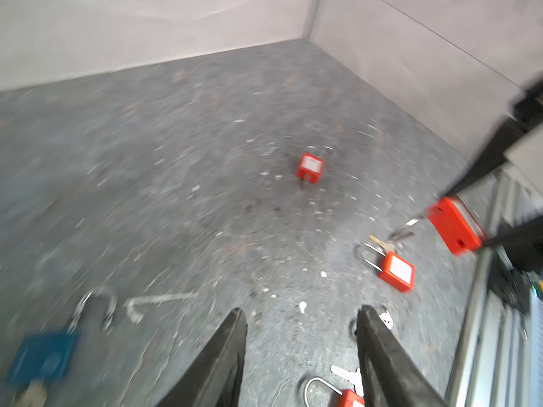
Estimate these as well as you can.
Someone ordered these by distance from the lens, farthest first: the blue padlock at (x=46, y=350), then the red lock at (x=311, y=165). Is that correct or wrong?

Wrong

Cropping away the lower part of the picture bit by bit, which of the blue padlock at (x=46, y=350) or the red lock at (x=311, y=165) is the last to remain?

The red lock

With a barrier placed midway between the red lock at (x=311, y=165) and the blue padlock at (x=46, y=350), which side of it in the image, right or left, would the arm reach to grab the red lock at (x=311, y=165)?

Right

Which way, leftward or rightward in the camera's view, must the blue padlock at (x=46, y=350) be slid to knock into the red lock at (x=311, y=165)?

Rightward

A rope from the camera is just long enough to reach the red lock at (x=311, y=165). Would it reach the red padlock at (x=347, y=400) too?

Yes

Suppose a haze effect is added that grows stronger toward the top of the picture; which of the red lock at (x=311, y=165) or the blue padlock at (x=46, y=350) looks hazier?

The red lock

